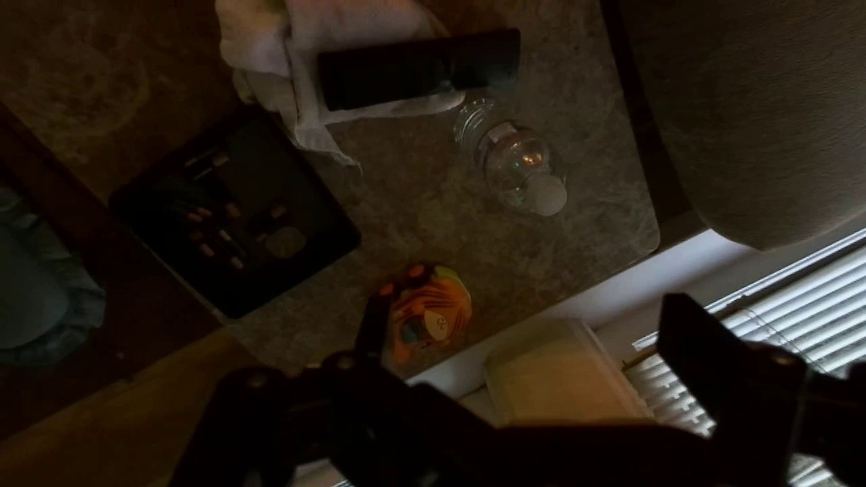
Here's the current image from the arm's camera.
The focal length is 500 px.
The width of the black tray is 17.3 cm.
